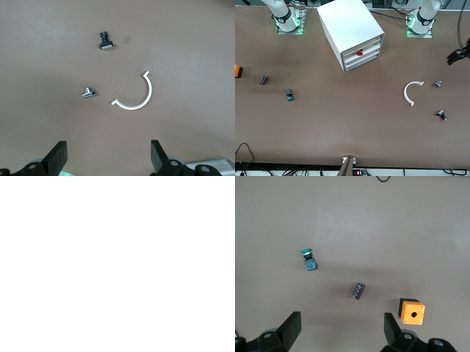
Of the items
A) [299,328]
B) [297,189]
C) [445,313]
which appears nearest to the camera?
[299,328]

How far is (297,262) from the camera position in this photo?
552 mm

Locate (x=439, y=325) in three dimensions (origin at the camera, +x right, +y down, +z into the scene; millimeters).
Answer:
(370, 260, 603)

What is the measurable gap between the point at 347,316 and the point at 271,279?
338 millimetres

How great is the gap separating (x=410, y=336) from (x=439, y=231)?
561 mm

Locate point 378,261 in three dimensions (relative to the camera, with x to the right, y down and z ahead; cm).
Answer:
(10.1, -1.2, 55.8)

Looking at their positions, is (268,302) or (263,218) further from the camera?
(268,302)

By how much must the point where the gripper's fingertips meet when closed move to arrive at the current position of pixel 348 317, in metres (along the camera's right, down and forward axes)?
(-0.011, 0.160, 0.426)

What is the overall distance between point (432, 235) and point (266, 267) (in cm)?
65.9

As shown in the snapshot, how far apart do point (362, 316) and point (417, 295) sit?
244 mm

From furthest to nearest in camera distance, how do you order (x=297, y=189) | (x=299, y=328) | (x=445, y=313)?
(x=445, y=313), (x=297, y=189), (x=299, y=328)

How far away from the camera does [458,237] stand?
0.551 meters

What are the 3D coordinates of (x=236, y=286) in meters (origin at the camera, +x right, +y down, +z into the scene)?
(-0.467, 0.086, 0.561)

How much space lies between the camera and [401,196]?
1.722ft

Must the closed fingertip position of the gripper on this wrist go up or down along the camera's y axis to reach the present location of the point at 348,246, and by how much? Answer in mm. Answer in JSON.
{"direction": "up", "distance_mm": 130}

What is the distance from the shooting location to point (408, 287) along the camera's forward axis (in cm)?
57.6

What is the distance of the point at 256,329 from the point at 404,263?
66.9 centimetres

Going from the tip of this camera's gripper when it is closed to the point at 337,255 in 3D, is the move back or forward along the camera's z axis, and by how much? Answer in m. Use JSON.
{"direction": "forward", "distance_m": 0.388}

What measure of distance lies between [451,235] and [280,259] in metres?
0.674

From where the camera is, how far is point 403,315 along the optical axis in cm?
53.8

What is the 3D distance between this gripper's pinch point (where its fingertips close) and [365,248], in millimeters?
409

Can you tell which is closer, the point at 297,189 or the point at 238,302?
the point at 297,189

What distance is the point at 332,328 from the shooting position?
596mm

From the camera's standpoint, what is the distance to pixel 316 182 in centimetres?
51.1

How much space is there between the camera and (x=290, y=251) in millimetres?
546

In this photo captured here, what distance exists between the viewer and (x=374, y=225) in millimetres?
538

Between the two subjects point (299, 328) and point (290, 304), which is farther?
point (290, 304)
